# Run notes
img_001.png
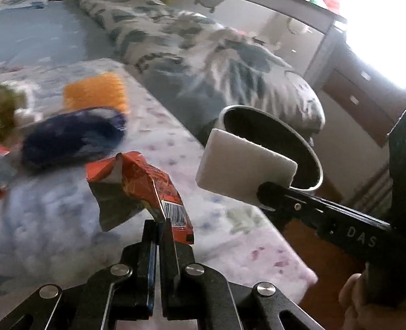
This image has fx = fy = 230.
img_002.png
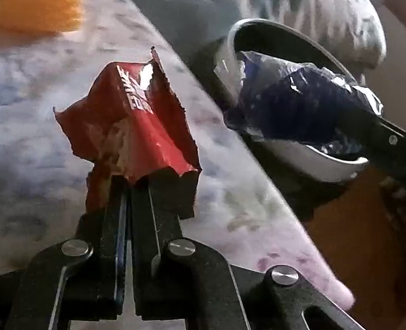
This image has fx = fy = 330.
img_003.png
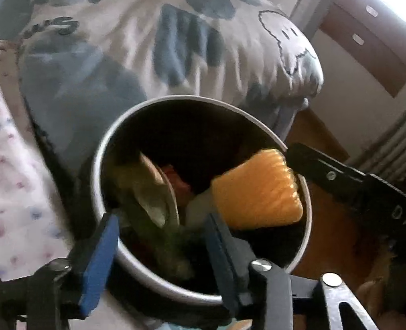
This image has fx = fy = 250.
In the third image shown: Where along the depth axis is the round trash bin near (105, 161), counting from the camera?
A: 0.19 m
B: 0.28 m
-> A
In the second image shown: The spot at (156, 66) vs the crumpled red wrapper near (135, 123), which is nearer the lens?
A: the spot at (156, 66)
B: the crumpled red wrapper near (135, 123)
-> B
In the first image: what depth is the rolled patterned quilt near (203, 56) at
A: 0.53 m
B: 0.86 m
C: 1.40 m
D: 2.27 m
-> A
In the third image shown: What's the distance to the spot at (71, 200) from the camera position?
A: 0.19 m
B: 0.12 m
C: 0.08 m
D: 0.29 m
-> A
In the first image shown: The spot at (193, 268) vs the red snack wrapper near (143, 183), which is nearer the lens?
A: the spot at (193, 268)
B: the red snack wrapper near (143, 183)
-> A
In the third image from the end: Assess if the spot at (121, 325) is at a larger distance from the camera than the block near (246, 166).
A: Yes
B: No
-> B
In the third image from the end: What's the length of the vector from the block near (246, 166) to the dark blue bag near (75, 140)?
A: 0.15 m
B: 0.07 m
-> A
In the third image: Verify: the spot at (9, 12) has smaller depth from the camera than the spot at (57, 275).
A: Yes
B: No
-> B
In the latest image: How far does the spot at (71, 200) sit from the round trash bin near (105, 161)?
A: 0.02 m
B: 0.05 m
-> B
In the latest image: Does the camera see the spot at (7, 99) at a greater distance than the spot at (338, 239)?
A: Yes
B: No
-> B
